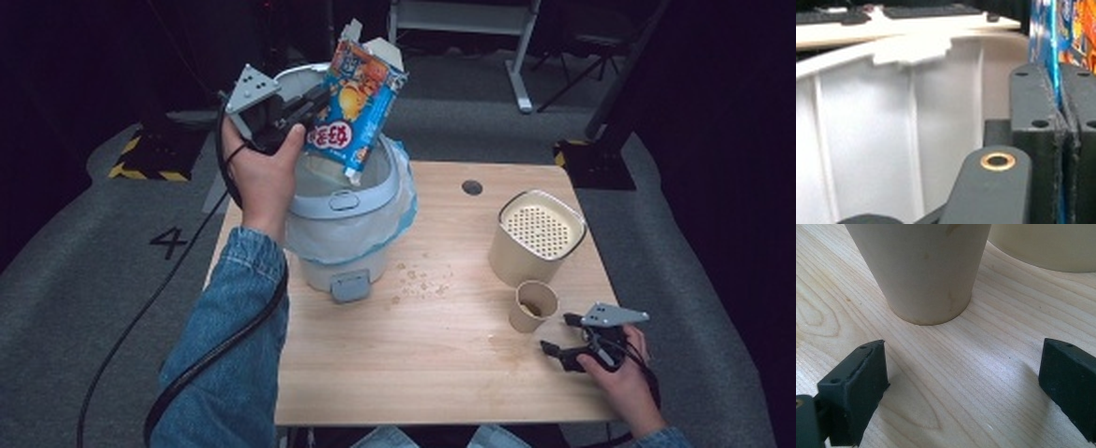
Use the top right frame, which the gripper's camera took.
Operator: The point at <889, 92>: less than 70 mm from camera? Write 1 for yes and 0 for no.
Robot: 0
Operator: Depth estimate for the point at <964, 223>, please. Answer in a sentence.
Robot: From the lens, the point at <964, 223> is about 62 mm away.
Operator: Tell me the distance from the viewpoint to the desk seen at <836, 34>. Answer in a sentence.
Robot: The desk seen at <836, 34> is at a depth of 1552 mm.
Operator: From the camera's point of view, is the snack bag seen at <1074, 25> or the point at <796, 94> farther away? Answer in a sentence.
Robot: Measured from the camera, the farther of the point at <796, 94> and the snack bag seen at <1074, 25> is the snack bag seen at <1074, 25>.
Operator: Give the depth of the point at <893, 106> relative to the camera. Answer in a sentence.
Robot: From where the picture was taken, the point at <893, 106> is about 138 mm away.
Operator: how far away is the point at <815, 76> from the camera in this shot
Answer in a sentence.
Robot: The distance from the camera to the point at <815, 76> is 116 mm.
